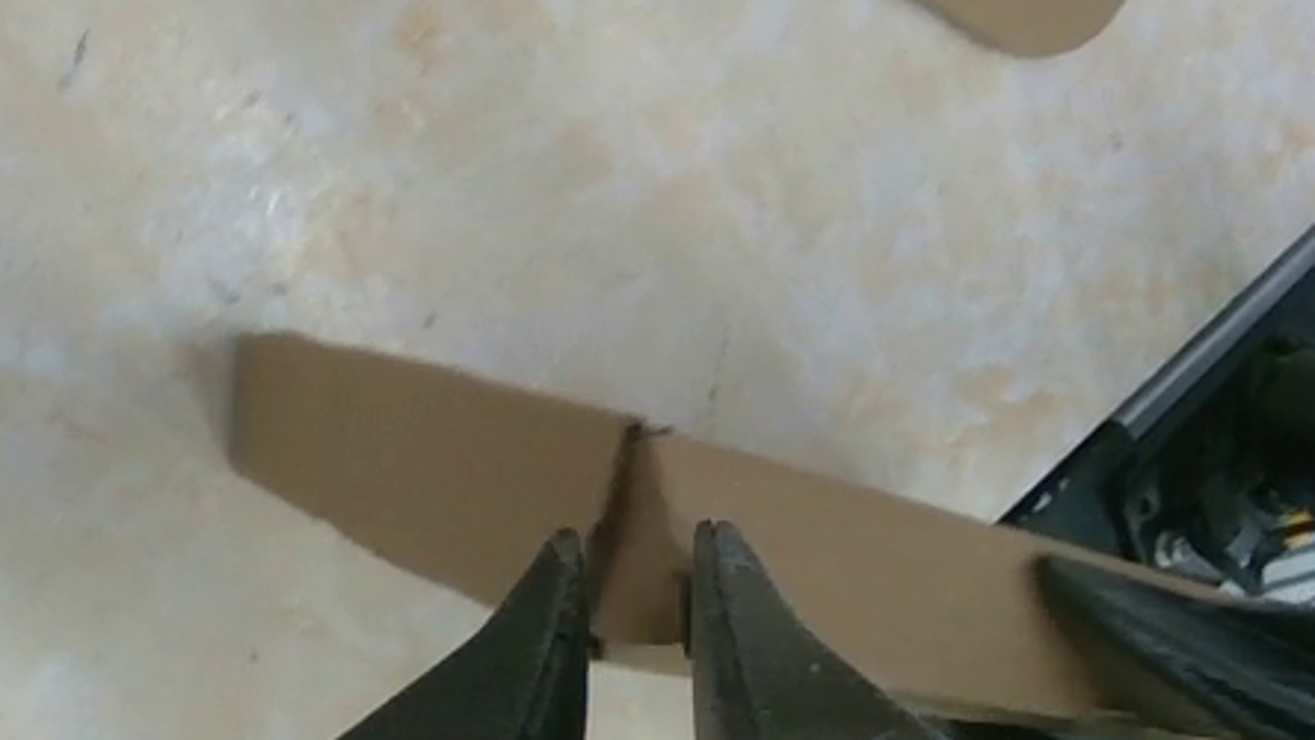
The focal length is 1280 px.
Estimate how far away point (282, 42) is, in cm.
26.4
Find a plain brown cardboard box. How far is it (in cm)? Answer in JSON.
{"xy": [445, 463], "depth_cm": 19.5}
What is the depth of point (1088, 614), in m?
0.20
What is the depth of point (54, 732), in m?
0.24
